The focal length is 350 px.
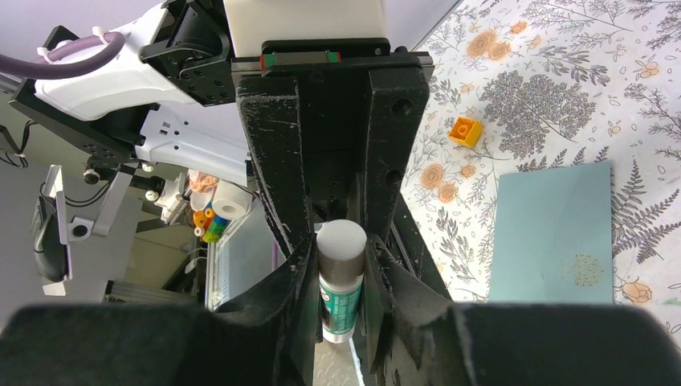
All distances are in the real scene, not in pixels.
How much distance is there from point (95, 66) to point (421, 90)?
26.8cm

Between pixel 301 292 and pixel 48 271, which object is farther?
pixel 48 271

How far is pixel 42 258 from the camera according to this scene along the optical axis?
19.84 inches

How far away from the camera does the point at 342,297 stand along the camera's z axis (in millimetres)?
143

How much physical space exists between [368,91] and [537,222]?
1.050ft

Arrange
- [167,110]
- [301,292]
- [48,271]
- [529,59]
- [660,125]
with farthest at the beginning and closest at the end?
[48,271], [529,59], [167,110], [660,125], [301,292]

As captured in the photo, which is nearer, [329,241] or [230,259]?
[329,241]

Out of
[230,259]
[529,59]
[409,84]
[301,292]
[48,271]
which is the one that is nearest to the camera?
[301,292]

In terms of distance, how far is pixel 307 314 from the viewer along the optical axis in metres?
0.089

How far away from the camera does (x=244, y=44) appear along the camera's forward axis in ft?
0.418

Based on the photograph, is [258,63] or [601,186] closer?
[258,63]

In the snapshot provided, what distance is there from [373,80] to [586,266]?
0.314 m

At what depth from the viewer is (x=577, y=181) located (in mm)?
356

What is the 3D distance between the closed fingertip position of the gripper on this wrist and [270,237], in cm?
65.4

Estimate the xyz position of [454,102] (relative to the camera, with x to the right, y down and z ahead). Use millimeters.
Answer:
(166, -142, 523)

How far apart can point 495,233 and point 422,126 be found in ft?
0.731

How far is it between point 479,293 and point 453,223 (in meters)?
0.095

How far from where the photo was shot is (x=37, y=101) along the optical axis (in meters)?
0.332

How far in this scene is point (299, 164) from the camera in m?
0.137

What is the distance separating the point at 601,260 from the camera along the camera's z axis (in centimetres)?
31.6

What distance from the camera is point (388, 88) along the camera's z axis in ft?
0.402

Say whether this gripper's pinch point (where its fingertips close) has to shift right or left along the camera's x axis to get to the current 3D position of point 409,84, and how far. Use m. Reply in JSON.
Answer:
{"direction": "right", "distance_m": 0.024}

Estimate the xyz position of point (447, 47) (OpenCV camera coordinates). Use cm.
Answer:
(17.4, -25.1, 57.9)

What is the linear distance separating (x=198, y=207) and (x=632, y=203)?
110.4 centimetres

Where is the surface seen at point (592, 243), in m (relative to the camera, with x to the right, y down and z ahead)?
(0.236, 0.044, 0.326)

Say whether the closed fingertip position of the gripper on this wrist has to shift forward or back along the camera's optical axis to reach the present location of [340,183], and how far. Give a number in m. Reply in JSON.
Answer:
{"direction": "forward", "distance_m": 0.030}

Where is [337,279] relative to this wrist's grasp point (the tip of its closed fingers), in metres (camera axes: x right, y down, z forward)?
(-0.002, 0.014, -0.015)
